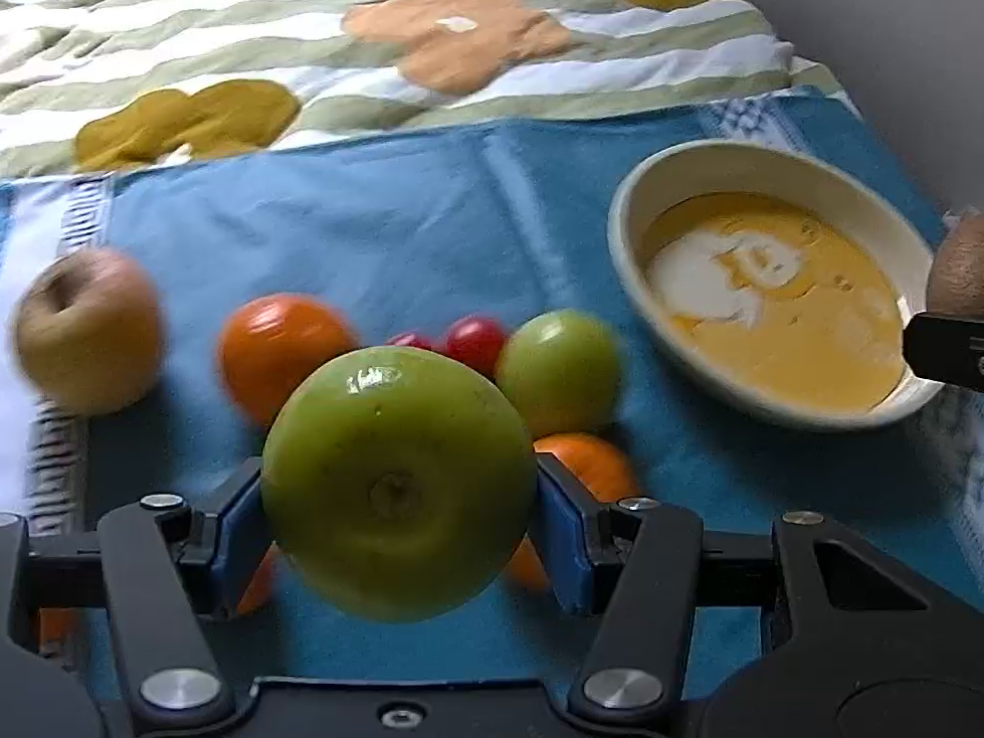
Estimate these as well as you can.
Any idea how wide the large green apple at 401,470 is?
[A] 1.8 inches [B] 0.9 inches
A

Who's farther from the camera here, the yellowish apple at 88,325 or the large green apple at 401,470?
[A] the yellowish apple [B] the large green apple
A

What is the true 3D distance from the small orange at 277,338 to the yellowish apple at 88,325?
[A] 3.1 inches [B] 2.2 inches [C] 4.5 inches [D] 6.5 inches
A

depth from camera for the small orange at 277,338
[A] 11.6 inches [B] 5.8 inches
A

